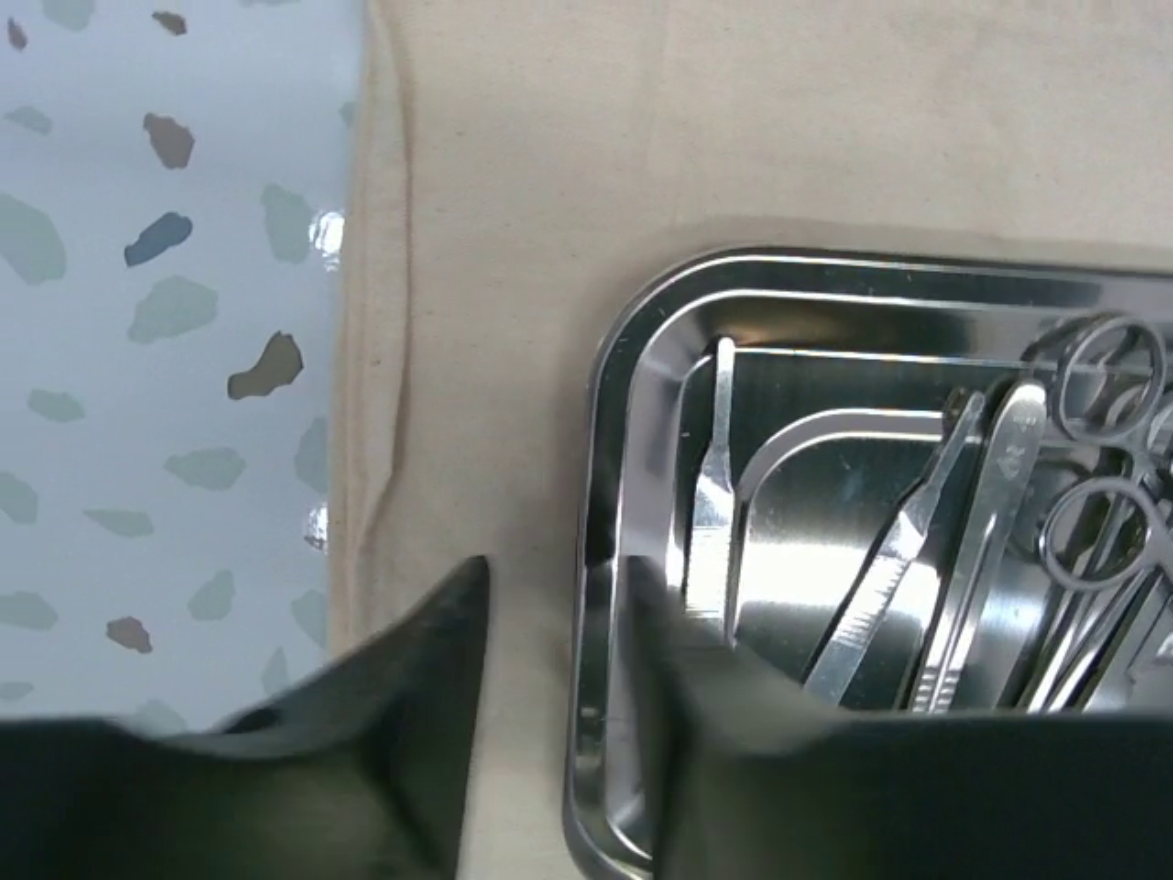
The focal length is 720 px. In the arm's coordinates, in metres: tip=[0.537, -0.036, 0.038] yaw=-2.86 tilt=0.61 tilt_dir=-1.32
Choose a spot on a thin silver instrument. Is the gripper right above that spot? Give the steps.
Thin silver instrument: at (836, 664)
Where the gripper would land: (560, 535)
Gap right in the image ≈ 0.068 m
Gap up in the image ≈ -0.034 m
Image right, in the arm's axes = (cos(yaw), sin(yaw)) = (cos(-2.86), sin(-2.86)) = (-0.961, -0.278)
Image up, in the arm's axes = (-sin(yaw), cos(yaw)) = (0.278, -0.961)
Move = gap right * image right + gap up * image up = 0.068 * (-0.961, -0.278) + (-0.034) * (0.278, -0.961) = (-0.075, 0.014) m
New position = tip + move = (0.537, -0.036) + (-0.075, 0.014) = (0.462, -0.022) m
Length of the move = sqrt((-0.075)^2 + 0.014^2) = 0.076 m
Lined up (within 0.02 m)? 0.076 >= 0.02, so no
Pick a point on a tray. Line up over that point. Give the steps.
Tray: at (856, 343)
Where the gripper would land: (560, 535)
Gap right in the image ≈ 0.065 m
Gap up in the image ≈ 0.045 m
Image right, in the arm's axes = (cos(yaw), sin(yaw)) = (cos(-2.86), sin(-2.86)) = (-0.961, -0.278)
Image up, in the arm's axes = (-sin(yaw), cos(yaw)) = (0.278, -0.961)
Move = gap right * image right + gap up * image up = 0.065 * (-0.961, -0.278) + 0.045 * (0.278, -0.961) = (-0.050, -0.061) m
New position = tip + move = (0.537, -0.036) + (-0.050, -0.061) = (0.487, -0.097) m
Length of the move = sqrt((-0.050)^2 + (-0.061)^2) = 0.079 m
Lined up already (within 0.02 m)? 0.079 >= 0.02, so no
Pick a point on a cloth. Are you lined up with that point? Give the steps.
Cloth: at (596, 142)
Where the gripper would land: (560, 535)
Gap right in the image ≈ 0.008 m
Gap up in the image ≈ 0.084 m
Image right, in the arm's axes = (cos(yaw), sin(yaw)) = (cos(-2.86), sin(-2.86)) = (-0.961, -0.278)
Image up, in the arm's axes = (-sin(yaw), cos(yaw)) = (0.278, -0.961)
Move = gap right * image right + gap up * image up = 0.008 * (-0.961, -0.278) + 0.084 * (0.278, -0.961) = (0.016, -0.083) m
New position = tip + move = (0.537, -0.036) + (0.016, -0.083) = (0.553, -0.119) m
Length of the move = sqrt(0.016^2 + (-0.083)^2) = 0.085 m
Lined up (within 0.02 m)? 0.085 >= 0.02, so no
